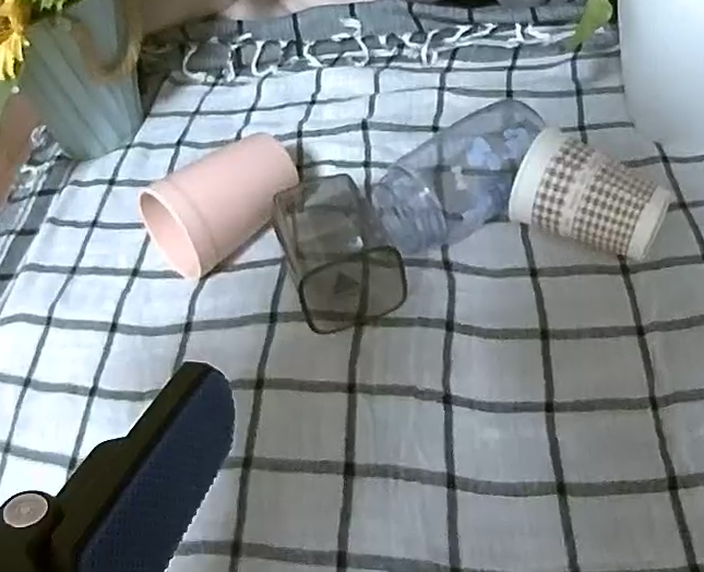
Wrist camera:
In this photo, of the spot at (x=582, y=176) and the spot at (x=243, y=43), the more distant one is the spot at (x=243, y=43).
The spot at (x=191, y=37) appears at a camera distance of 67.3 cm.
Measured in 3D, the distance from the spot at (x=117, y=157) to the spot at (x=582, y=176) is 43.1 cm.
